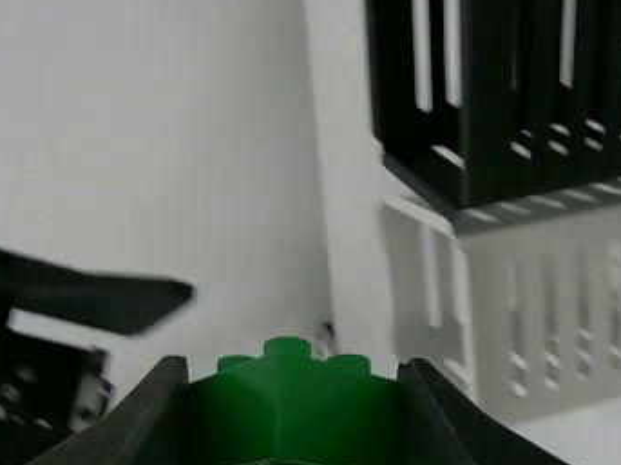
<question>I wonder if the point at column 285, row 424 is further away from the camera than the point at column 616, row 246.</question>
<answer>No.</answer>
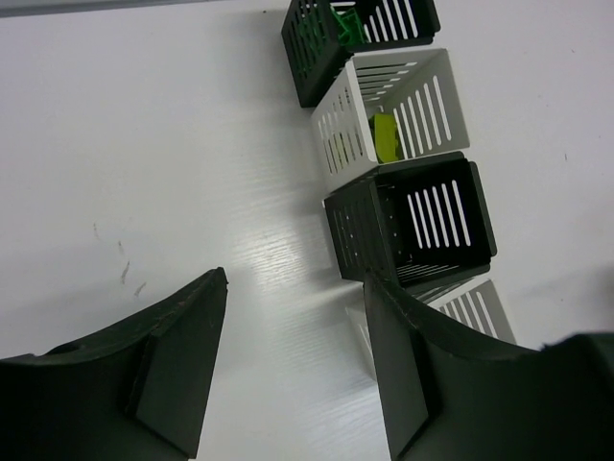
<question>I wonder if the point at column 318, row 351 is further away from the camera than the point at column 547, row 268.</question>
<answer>No.</answer>
